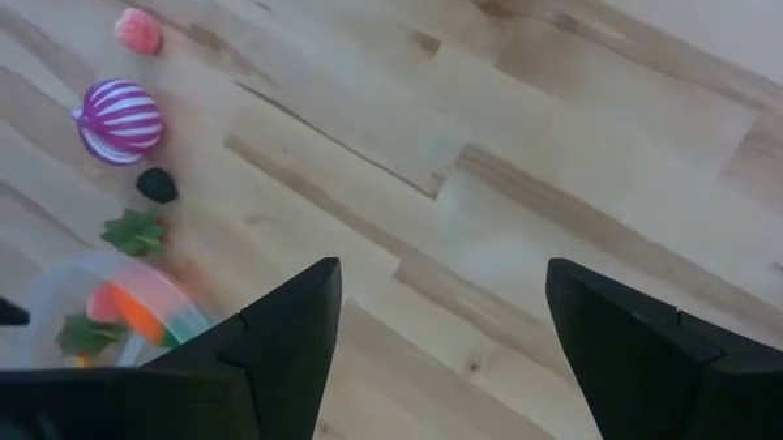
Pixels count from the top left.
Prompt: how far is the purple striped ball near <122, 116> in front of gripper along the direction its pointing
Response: 0.182m

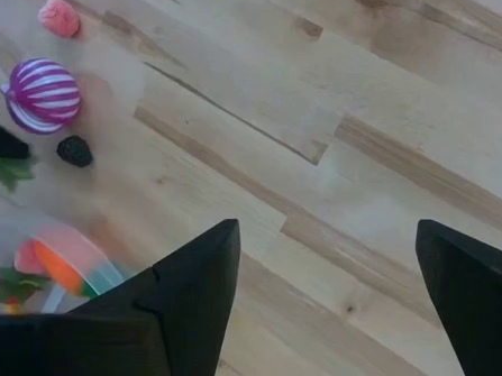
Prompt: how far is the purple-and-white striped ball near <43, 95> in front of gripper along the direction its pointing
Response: 0.178m

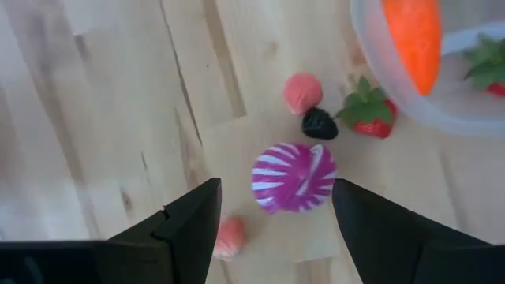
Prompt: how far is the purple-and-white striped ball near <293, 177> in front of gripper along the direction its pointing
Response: 0.048m

